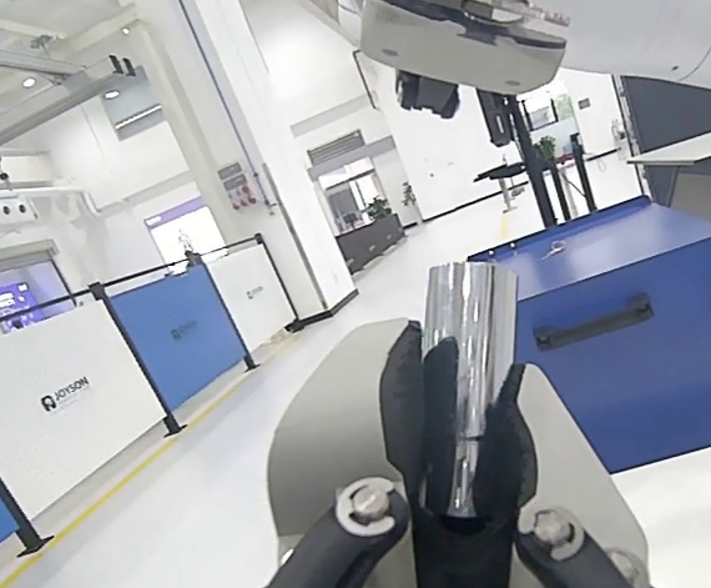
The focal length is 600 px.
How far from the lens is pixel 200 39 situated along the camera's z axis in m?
5.74

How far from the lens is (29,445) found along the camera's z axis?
11.820ft

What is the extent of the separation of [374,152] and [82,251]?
11.432 feet

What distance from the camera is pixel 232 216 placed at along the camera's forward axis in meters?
6.48

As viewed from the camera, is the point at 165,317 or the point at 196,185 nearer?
the point at 165,317

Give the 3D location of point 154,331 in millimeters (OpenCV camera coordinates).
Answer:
(-1542, 303, 4938)

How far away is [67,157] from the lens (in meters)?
7.06

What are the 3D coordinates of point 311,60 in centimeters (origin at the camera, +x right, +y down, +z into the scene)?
(-50.2, -278.8, 777.4)

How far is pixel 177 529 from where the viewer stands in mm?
2717

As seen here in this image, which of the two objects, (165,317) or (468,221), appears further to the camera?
(468,221)

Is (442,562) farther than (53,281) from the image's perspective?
No

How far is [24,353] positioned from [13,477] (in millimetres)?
747

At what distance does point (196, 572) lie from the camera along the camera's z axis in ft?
7.32

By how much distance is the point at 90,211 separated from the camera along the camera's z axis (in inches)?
280.77

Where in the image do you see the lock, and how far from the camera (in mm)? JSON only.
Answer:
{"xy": [468, 311], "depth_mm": 121}

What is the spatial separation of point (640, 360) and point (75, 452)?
3.90 metres

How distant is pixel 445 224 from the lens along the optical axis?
7551mm

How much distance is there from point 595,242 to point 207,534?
7.148ft
